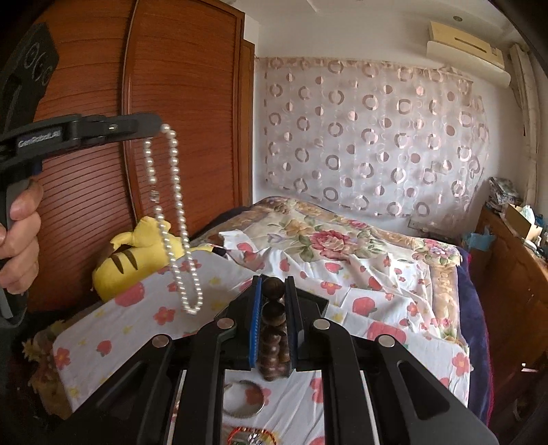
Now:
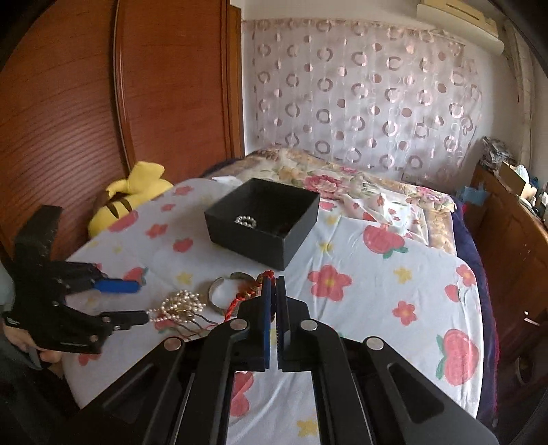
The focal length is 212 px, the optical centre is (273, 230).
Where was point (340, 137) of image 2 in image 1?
[349, 184]
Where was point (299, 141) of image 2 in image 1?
[308, 187]
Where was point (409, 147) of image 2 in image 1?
[416, 193]
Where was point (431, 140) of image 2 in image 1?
[438, 186]
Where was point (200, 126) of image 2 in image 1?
[209, 174]
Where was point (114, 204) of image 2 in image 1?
[118, 256]
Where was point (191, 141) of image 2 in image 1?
[199, 189]
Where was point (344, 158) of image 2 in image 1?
[351, 206]
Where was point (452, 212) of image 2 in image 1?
[458, 266]
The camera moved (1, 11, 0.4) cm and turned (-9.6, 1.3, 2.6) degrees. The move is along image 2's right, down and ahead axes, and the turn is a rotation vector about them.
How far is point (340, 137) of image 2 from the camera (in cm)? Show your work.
Same point in image 1: (349, 184)
Lens distortion: too large to triangulate
Depth ≈ 181.1 cm
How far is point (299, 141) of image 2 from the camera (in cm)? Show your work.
Same point in image 1: (308, 187)
Lens distortion: too large to triangulate
Depth ≈ 202.8 cm
